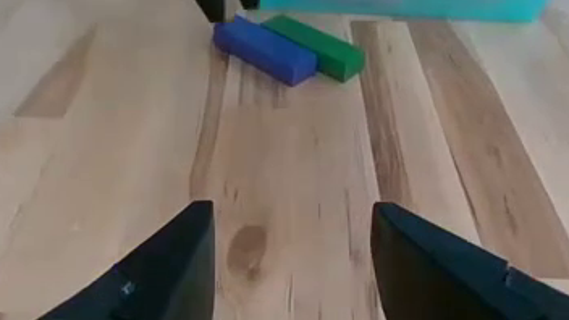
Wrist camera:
If the green block near (341, 58) and the blue-purple block near (244, 41) traded places in a tray, with the green block near (341, 58) moving to where the blue-purple block near (244, 41) is, which way in the image would the green block near (341, 58) move, left or right?
Left.
If the arm must grab whichever item is horizontally nearer the left edge of the image, which does it take, the green block near (341, 58) or the blue-purple block near (244, 41)?
The blue-purple block.
